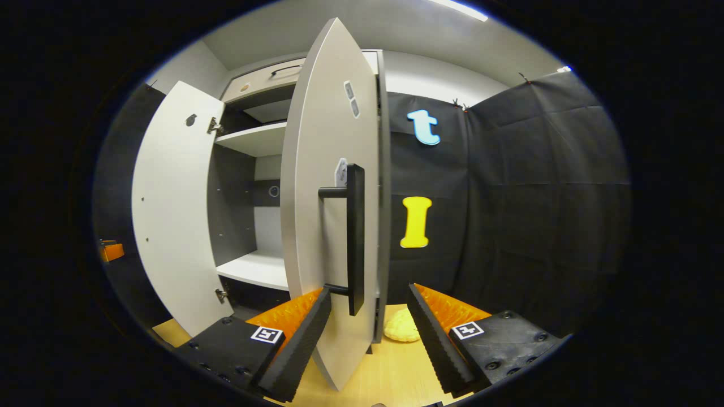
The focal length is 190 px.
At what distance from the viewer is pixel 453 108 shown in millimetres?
1022

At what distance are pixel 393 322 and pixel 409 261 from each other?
1.657 ft

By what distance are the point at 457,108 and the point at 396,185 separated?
2.858 feet

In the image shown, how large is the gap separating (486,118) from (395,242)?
3.560ft

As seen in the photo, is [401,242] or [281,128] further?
[401,242]

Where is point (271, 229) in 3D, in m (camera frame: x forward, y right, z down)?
(0.629, -0.355, 0.095)

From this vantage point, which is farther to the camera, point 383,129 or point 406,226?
point 406,226

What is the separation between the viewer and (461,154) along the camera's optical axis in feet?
3.333

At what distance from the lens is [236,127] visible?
1.515 ft

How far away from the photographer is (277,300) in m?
0.566

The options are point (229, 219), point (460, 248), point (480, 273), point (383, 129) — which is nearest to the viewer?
point (383, 129)

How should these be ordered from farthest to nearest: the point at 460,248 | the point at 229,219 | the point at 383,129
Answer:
1. the point at 460,248
2. the point at 229,219
3. the point at 383,129

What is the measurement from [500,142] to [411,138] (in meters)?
0.560

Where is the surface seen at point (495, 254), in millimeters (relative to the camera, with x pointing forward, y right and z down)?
(778, 739, 295)

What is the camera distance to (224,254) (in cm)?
44.2

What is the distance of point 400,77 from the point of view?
1.062m

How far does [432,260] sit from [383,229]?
824mm

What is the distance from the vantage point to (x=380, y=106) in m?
0.374

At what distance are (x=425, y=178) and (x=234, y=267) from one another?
3.425 ft

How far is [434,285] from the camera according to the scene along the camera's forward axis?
3.401 feet

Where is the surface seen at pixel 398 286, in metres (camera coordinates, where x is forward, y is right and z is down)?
(1.020, 0.221, 0.556)

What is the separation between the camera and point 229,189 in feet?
1.602

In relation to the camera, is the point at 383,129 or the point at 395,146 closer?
the point at 383,129
